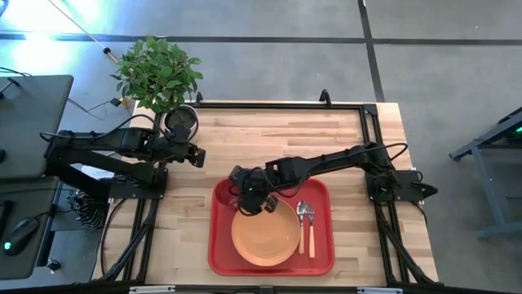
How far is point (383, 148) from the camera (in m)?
0.71
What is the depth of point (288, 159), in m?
0.68
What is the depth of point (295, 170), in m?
0.67
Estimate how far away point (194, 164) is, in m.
0.77
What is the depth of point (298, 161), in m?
0.68
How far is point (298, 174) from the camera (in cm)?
66.3
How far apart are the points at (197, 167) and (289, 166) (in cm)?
27.9
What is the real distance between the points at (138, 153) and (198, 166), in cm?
17.2
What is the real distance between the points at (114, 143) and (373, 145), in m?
0.69
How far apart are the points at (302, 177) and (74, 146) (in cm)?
59.9
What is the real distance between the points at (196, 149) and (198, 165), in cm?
4.9
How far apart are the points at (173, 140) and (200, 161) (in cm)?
11.9
